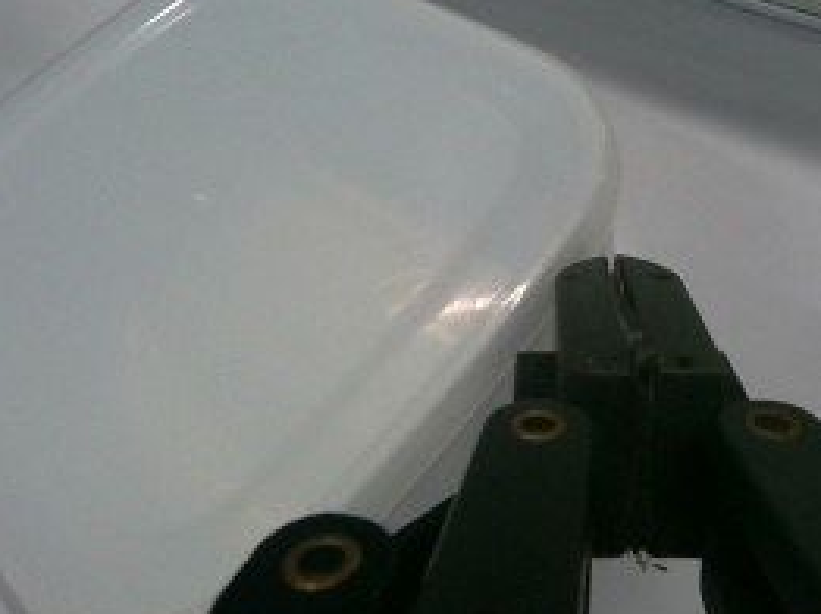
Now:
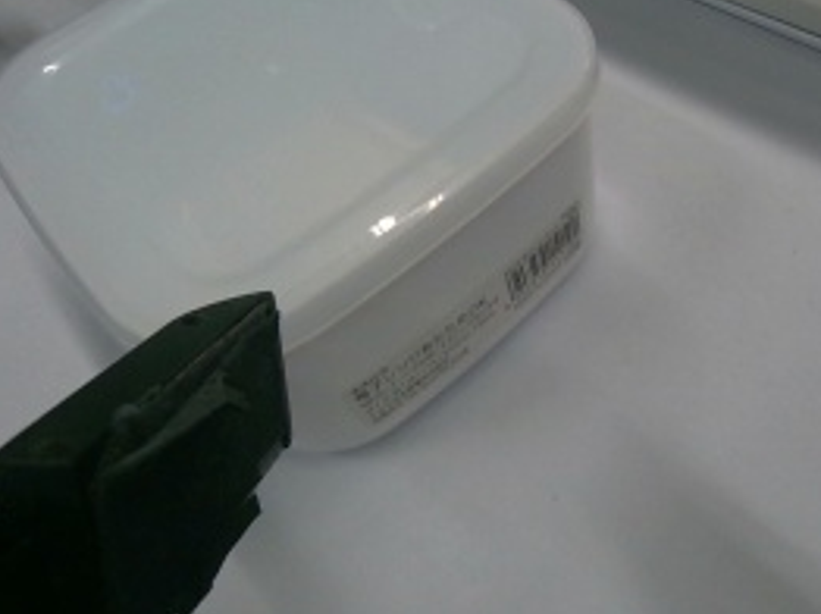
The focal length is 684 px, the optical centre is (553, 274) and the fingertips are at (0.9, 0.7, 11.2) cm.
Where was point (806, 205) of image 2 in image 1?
[792, 212]
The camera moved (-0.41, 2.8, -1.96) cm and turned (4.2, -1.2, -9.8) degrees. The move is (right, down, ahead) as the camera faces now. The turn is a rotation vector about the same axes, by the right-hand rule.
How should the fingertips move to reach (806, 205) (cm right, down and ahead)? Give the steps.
Same point in image 1: (792, 212)
Lens distortion: small
Without the rotation = (792, 212) rotated by (-4.2, 1.2, 9.8) degrees = (811, 305)
Disparity in y = 305 - 205 = 100 px
Pixels from centre = 305 - 274 = 31 px
Depth = (focal length * move down - pixels from centre * move ahead) / disparity = (684 * 2.8 - 31 * (-1.96)) / 100 = (1915.2 - (-60.76)) / 100 = 1975.96 / 100 = 19.8 cm
Right of the camera = (x - centre x) * depth / focal length = (806 - 553) * 19.8 / 684 = 7.3 cm
Down from the camera = (y - centre y) * depth / focal length = (205 - 274) * 19.8 / 684 = -2.0 cm
From the fingertips = (right, down, depth) - fingertips = (7.3, -2.0, 19.8) - (0.9, 0.7, 11.2) = (6.4, -2.7, 8.6) cm
Is that point where the fingertips would close? no
